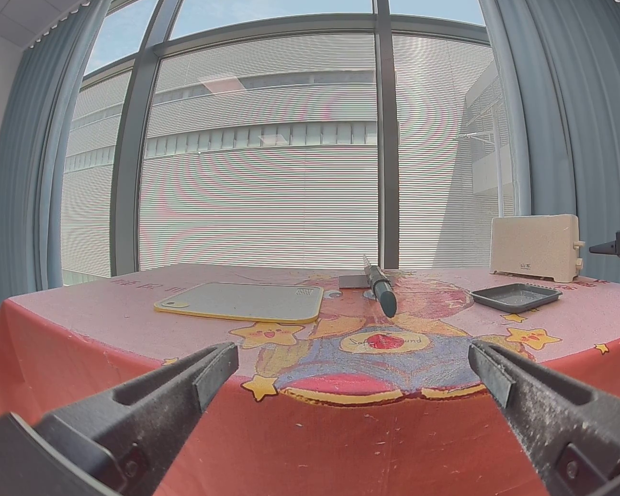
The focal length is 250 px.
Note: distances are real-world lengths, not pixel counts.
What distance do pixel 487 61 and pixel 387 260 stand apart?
3.815 feet

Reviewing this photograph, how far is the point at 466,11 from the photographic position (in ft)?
2.708

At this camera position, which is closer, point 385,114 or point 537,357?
point 537,357

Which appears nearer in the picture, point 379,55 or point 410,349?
point 410,349

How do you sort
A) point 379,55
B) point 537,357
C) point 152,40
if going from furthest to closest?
point 152,40 → point 379,55 → point 537,357

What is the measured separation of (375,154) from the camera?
1.014 m

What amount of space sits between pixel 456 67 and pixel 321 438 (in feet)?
4.780

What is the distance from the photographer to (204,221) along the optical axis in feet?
3.913

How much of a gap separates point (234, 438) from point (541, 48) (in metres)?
1.499

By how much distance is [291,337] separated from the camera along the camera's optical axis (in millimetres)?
274

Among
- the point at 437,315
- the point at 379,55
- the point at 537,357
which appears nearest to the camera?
the point at 537,357

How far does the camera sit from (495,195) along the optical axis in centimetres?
91.8

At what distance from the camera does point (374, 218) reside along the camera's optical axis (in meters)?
1.032

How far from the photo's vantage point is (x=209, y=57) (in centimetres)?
117.6

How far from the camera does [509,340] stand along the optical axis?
20.9 centimetres

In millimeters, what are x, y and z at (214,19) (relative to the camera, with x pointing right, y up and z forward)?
(-662, 1415, 1160)

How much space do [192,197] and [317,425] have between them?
126.0 cm

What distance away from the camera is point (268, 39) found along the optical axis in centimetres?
110.2

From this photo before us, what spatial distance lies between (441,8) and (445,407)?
1.689 metres

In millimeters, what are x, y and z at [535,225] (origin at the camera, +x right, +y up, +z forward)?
(540, 44, 453)

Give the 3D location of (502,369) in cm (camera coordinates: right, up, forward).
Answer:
(6.5, -4.4, 6.6)

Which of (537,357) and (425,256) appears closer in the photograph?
(537,357)

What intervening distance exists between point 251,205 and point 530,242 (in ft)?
3.493
